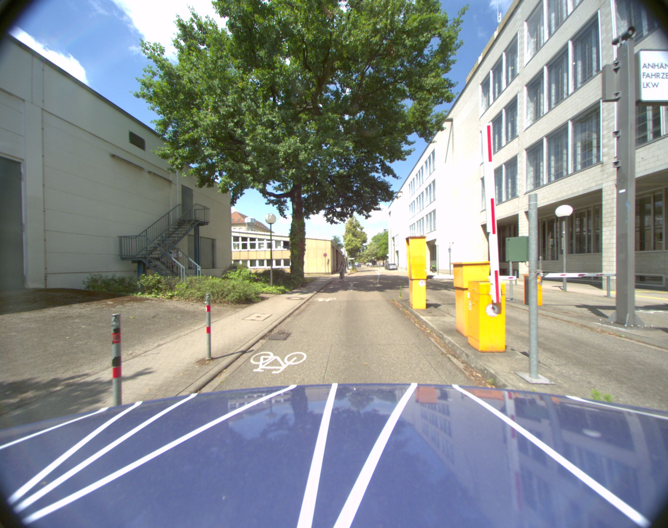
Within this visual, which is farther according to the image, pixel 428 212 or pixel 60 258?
pixel 428 212

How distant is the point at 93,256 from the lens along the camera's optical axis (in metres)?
9.74

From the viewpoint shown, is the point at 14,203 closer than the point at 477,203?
Yes

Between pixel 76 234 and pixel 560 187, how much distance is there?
909 inches

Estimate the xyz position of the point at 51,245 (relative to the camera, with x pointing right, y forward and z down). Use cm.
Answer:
(-1014, 839, -74)

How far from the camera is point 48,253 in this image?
828 cm

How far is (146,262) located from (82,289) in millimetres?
2276

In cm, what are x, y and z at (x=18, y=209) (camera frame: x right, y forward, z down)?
(-1020, 756, -182)

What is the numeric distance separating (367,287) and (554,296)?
27.6ft

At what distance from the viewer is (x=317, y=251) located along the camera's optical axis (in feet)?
107

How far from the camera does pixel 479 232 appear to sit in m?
21.4

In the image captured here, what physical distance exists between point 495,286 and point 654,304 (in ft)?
30.7

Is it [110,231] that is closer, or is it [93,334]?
[93,334]

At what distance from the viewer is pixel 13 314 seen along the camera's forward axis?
5402 mm

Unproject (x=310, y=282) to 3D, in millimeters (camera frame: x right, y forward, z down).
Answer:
(-2049, 19467, 1292)

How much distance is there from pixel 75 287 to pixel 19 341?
6.66 metres

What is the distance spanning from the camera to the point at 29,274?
7737 mm

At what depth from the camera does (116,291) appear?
8033mm

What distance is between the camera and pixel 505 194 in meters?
17.7

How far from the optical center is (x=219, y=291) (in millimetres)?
7889

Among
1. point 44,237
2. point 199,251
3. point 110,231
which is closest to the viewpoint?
point 44,237

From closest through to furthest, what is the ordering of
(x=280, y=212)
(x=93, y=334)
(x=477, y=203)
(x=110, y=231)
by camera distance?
(x=93, y=334) < (x=110, y=231) < (x=280, y=212) < (x=477, y=203)

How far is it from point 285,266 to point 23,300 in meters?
26.8
